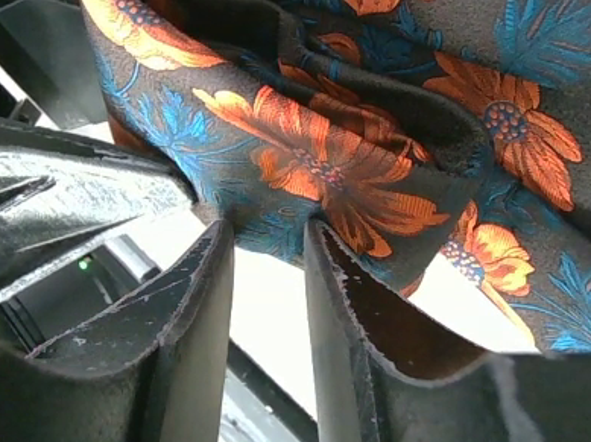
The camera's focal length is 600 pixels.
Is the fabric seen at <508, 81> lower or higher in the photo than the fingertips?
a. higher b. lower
a

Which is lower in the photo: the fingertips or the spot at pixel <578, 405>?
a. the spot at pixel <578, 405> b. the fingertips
a

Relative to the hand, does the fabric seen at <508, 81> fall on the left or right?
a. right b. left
a

